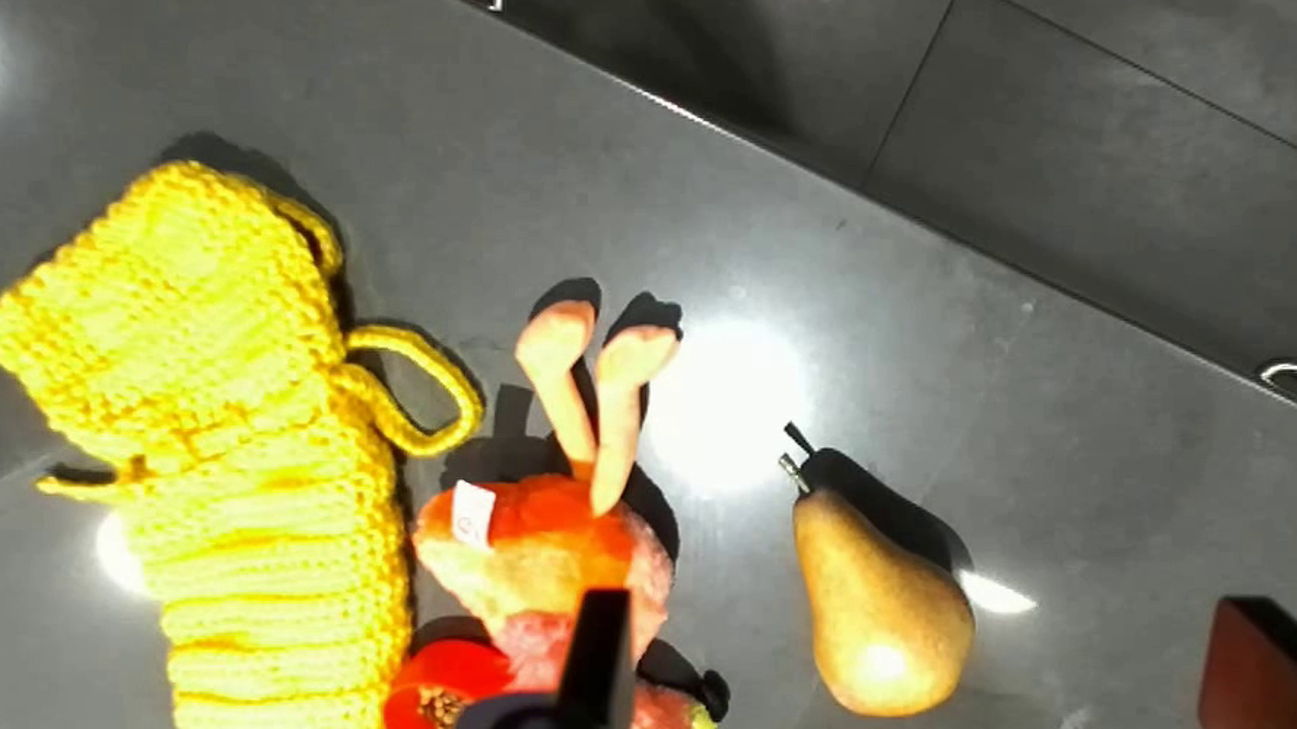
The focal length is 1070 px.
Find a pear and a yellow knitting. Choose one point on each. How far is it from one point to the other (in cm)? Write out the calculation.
Pear: pixel (881, 613), depth ≈ 42.1 cm
Yellow knitting: pixel (260, 548), depth ≈ 45.9 cm
Gap in the image plane ≈ 26.2 cm
Depth gap = 45.9 - 42.1 = 3.8 cm
Distance = sqrt(gap in the image plane^2 + depth gap^2) = sqrt(26.2^2 + 3.8^2) = 26.5 cm
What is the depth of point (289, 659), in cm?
47.1
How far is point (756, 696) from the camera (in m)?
0.503
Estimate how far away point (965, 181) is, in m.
1.310
